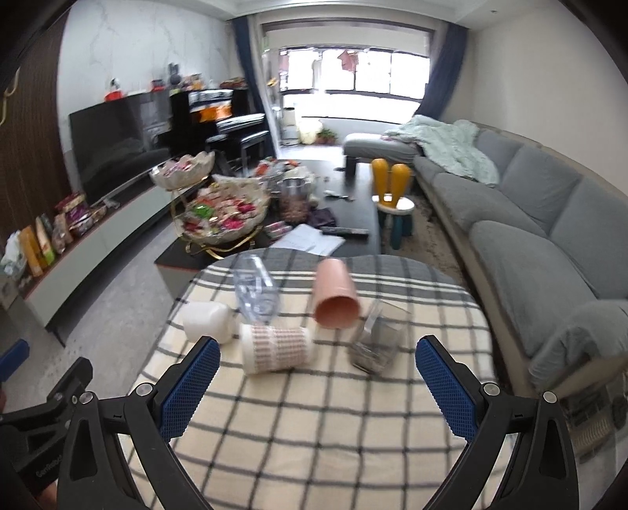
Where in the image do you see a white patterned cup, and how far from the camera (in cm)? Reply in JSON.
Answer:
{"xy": [274, 347], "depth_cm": 28.5}

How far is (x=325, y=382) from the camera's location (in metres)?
0.30

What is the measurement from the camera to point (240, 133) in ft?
7.82

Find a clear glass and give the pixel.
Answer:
[376, 341]

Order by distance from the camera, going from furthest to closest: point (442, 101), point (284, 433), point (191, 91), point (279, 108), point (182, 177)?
point (279, 108)
point (442, 101)
point (191, 91)
point (182, 177)
point (284, 433)

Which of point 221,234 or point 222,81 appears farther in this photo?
point 222,81

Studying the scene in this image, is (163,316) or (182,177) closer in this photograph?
(182,177)

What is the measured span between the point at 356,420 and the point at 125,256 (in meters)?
1.82

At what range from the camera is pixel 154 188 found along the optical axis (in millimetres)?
1410

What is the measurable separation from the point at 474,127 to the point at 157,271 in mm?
3094

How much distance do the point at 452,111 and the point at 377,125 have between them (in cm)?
184.3

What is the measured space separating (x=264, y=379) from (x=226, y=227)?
46.0cm

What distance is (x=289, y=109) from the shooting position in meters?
3.81

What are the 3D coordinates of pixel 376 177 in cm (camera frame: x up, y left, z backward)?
(50.3, -32.5, -122.5)

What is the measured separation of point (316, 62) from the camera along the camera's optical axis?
2.99 meters

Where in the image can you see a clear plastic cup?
(254, 292)

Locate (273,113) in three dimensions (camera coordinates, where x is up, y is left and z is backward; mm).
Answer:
(2188, 604, -2841)

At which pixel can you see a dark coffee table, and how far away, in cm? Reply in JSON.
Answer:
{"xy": [353, 219], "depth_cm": 83.7}

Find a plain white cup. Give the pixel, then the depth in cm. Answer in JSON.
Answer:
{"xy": [206, 321], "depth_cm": 31.4}

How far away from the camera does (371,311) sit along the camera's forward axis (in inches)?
13.70

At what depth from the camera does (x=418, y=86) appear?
3203 mm

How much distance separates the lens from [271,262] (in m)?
0.50

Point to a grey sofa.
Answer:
(530,219)
